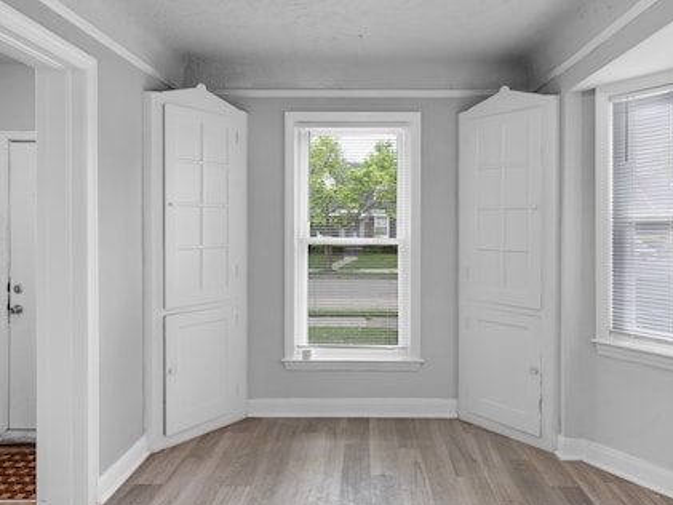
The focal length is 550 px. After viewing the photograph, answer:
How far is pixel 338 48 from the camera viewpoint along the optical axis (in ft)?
11.6

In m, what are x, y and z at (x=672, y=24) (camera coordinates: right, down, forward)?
(1.34, -0.91, 2.10)

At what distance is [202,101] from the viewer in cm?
353

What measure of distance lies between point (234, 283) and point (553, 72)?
8.28 feet

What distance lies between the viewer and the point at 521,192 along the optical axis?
11.2 feet

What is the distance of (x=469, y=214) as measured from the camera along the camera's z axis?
3763 mm

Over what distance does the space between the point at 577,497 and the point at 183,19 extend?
3348 millimetres

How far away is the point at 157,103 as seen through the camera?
10.9ft

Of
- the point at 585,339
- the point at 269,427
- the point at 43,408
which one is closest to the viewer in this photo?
the point at 43,408

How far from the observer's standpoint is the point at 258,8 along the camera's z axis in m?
2.92

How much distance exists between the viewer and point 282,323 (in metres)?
4.02

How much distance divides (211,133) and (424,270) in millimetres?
1749

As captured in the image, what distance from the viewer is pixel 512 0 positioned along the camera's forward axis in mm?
2748

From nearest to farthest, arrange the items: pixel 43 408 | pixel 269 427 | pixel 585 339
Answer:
pixel 43 408
pixel 585 339
pixel 269 427

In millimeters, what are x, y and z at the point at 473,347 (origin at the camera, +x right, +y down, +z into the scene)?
(963, 662, 3796)

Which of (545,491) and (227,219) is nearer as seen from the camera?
(545,491)

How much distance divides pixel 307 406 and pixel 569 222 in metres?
2.22

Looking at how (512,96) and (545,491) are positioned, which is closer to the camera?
(545,491)

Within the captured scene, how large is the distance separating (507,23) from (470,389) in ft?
7.88

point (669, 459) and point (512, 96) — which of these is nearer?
point (669, 459)

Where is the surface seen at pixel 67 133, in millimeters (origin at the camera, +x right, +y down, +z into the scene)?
(-1259, -562, 2610)

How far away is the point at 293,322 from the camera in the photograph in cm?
401

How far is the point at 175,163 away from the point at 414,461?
2.31 metres
